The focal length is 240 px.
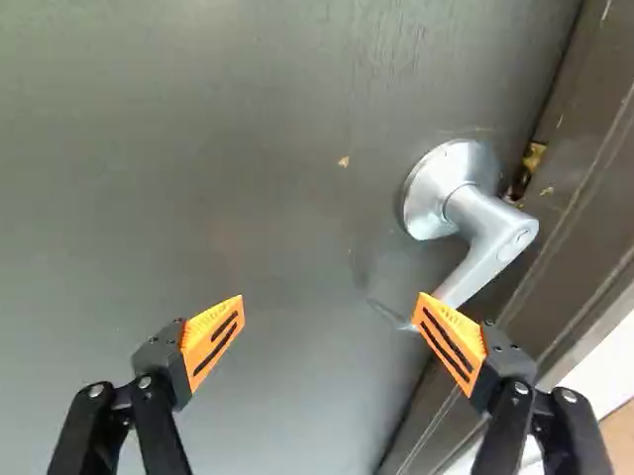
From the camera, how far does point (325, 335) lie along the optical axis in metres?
0.234

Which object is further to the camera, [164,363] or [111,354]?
[111,354]

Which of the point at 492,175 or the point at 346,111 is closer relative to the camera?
the point at 346,111

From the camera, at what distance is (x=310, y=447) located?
382mm

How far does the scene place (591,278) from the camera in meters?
0.162

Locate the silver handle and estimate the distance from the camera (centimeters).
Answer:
(485, 236), 14.8 centimeters

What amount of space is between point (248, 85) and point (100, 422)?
15.9 cm

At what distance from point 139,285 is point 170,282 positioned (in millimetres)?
19

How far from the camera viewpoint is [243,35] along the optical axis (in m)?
0.104

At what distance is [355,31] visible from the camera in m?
0.113

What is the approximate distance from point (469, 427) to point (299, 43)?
1.405 ft

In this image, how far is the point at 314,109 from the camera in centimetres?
12.7

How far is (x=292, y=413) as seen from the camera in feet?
0.989

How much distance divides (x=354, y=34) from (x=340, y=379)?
0.317 metres

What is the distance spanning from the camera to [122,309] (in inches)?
6.42

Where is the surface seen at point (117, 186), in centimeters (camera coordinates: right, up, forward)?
(-11.0, 3.2, 12.5)

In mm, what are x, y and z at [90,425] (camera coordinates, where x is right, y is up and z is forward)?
(-89, -68, 86)

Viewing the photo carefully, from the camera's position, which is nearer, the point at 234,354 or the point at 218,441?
the point at 234,354
